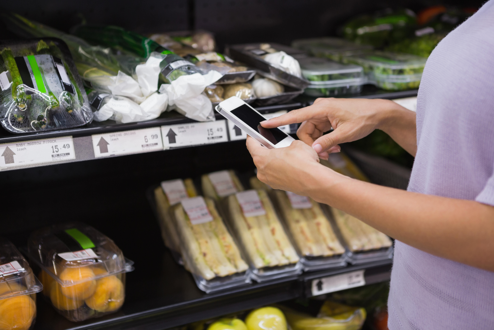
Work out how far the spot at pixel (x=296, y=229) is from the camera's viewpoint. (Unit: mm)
1331 mm.
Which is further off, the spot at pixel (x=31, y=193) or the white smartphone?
The spot at pixel (x=31, y=193).
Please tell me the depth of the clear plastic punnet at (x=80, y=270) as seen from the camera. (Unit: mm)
1081 mm.
